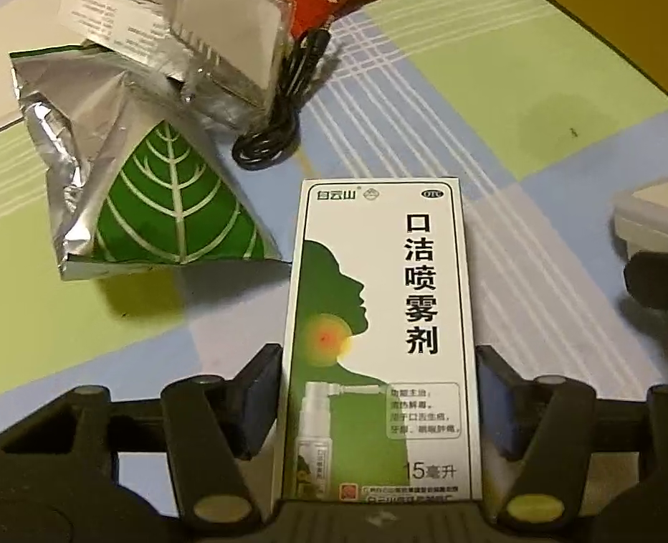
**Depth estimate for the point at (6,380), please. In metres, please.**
The point at (6,380) sits about 0.187 metres away.

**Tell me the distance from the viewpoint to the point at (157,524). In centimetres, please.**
Somewhere near 5.7 centimetres.

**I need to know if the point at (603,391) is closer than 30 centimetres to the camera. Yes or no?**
Yes.

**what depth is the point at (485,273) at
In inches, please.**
It's roughly 7.6 inches from the lens.

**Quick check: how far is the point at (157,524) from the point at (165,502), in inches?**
Approximately 4.7 inches.

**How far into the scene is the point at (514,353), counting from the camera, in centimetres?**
I'd estimate 17.5 centimetres.

